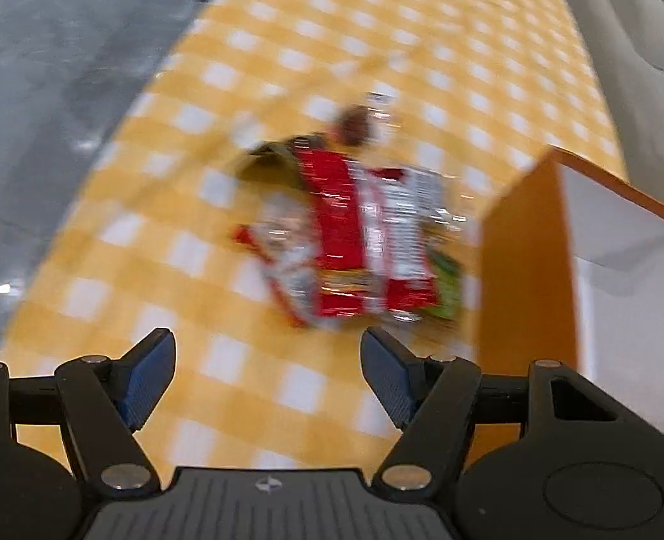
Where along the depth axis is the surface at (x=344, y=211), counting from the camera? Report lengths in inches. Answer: 12.3in
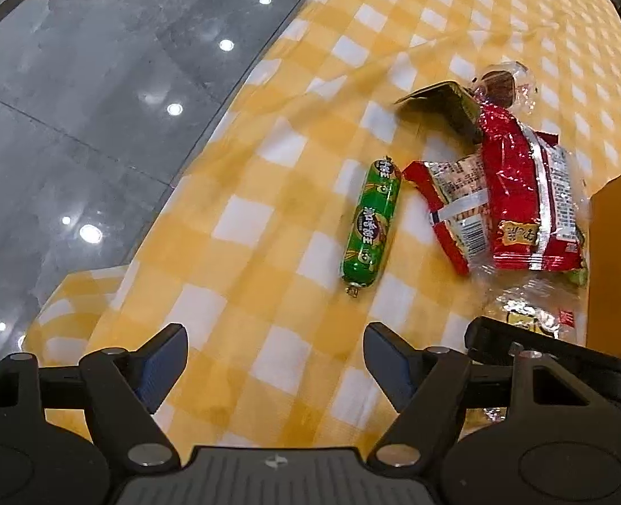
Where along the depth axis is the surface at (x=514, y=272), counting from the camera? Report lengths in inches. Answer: 10.7in
